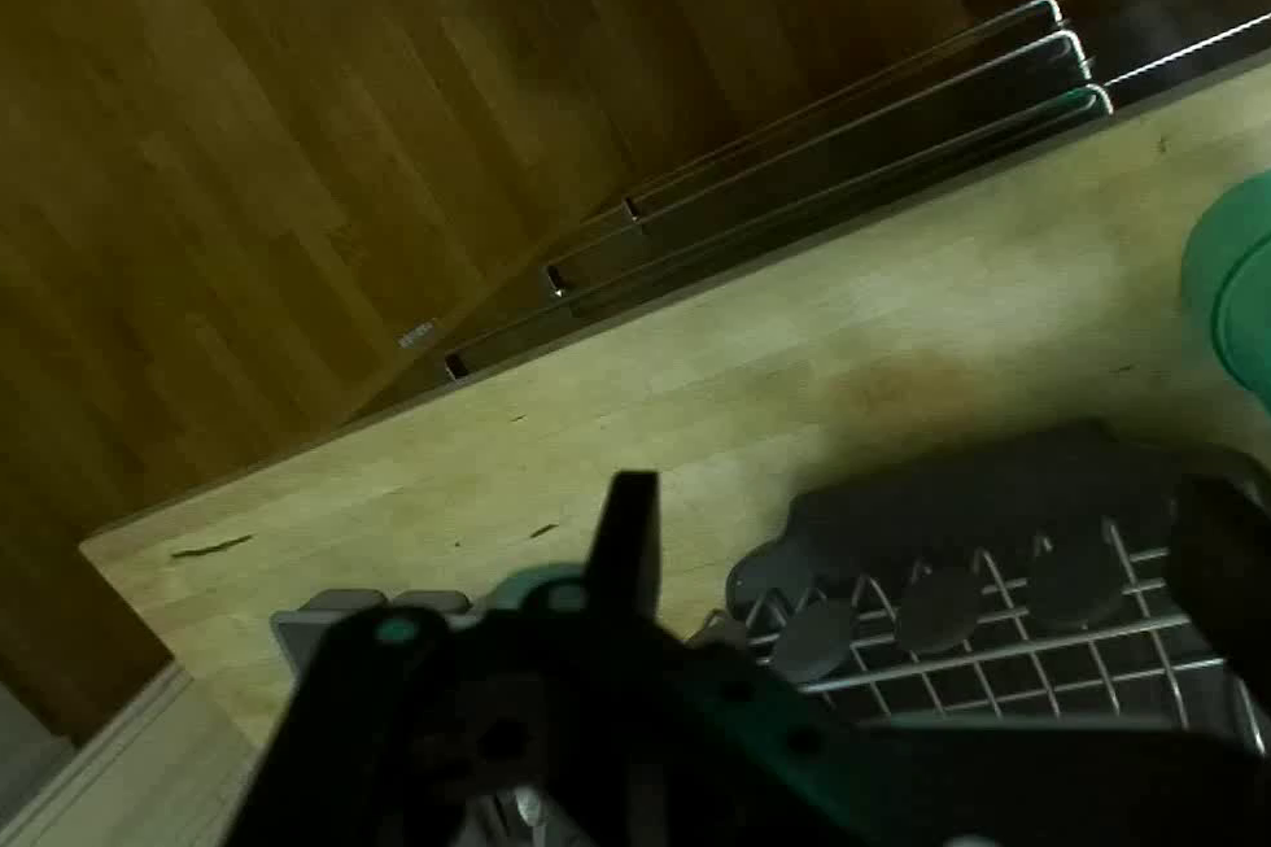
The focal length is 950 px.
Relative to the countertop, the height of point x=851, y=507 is 0.9 inches.
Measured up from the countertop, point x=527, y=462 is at 0.0 inches.
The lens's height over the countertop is 17.6 inches.
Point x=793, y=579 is 1.5 inches above the countertop.
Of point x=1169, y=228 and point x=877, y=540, point x=1169, y=228 is lower.
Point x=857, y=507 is 0.9 inches above the countertop.
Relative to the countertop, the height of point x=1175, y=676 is 2.3 inches.
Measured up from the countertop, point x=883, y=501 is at 1.0 inches.
